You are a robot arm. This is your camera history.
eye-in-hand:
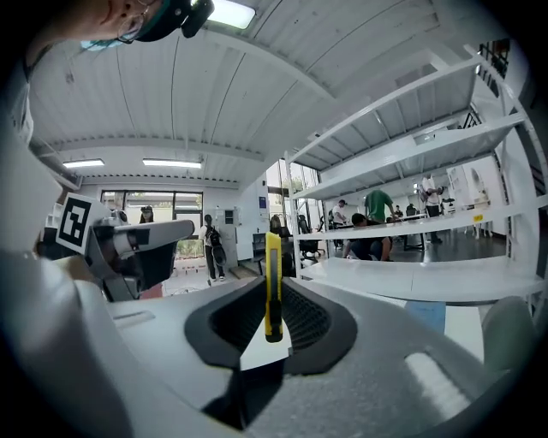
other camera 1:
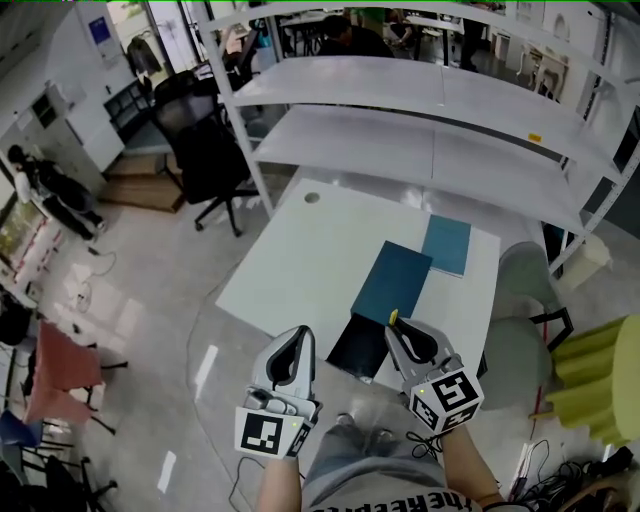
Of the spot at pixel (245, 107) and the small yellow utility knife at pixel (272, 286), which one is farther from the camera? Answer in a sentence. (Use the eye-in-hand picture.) The spot at pixel (245, 107) is deeper.
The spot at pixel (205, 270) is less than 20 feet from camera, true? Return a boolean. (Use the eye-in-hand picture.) true
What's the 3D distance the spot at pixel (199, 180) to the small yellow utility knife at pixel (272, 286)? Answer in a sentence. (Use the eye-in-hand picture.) The distance is about 14.2 feet.
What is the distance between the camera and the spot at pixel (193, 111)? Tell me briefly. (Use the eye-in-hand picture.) Maybe 4.6 feet.
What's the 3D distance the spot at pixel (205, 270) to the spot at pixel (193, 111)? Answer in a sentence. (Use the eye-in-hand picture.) It's about 12.4 feet.
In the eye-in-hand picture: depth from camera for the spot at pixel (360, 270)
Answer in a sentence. It's 3.1 feet away.
